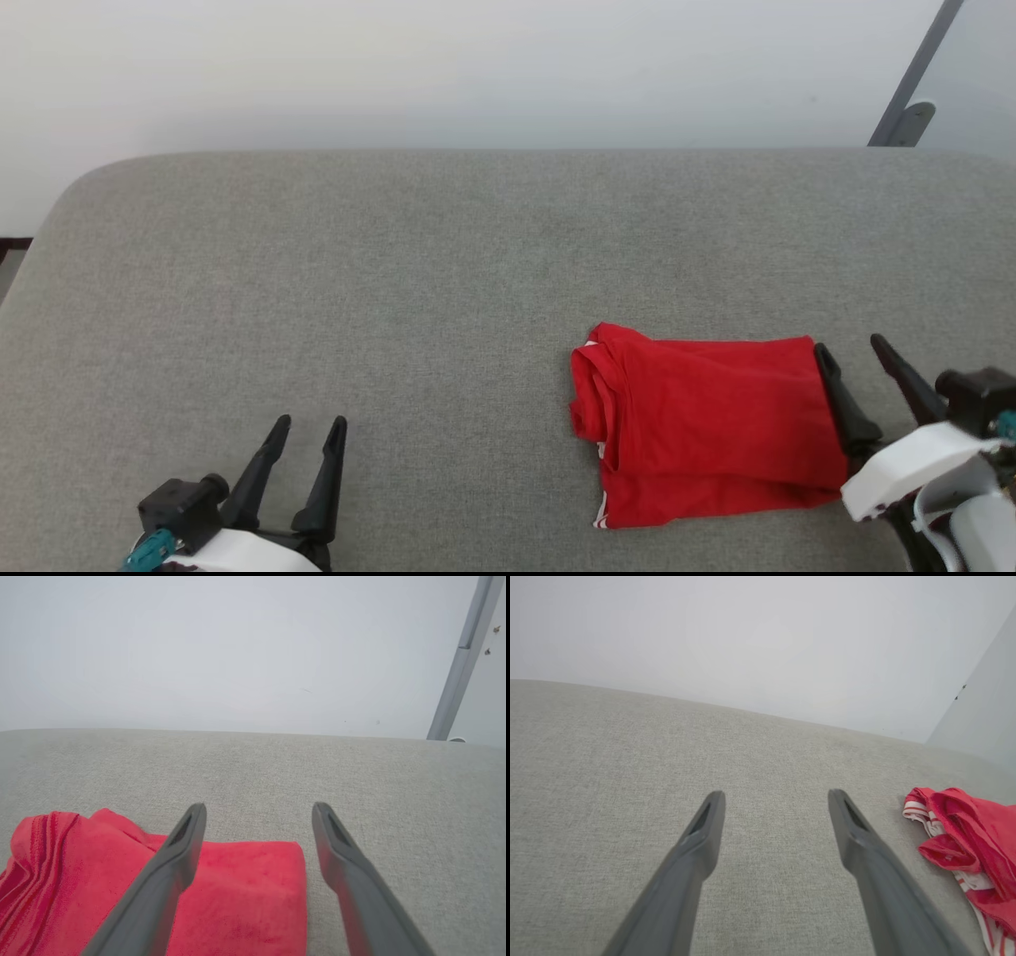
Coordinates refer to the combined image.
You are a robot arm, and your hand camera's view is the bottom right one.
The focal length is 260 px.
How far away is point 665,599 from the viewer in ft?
1.559

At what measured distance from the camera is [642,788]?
0.250 metres

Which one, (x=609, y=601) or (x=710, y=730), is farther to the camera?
(x=609, y=601)

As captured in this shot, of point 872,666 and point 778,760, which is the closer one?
point 778,760

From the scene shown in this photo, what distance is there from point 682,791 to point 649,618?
410mm

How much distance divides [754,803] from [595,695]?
0.311 meters

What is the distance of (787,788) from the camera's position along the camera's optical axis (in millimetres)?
289

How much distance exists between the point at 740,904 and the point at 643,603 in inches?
20.96

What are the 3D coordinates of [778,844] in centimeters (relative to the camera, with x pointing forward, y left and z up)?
(23.0, -1.4, -6.9)

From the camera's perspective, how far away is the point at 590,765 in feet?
0.853

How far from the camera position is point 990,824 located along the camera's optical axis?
257 mm

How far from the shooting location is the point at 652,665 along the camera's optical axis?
0.543 metres

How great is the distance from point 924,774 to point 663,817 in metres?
0.377

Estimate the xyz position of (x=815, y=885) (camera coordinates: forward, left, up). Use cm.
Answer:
(20.9, -4.2, -9.6)

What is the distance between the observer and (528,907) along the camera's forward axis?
15.9cm

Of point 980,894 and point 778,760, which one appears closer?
point 980,894

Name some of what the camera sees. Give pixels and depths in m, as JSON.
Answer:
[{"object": "garment", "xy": [1001, 861], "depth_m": 0.205}]

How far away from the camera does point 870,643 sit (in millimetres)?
579
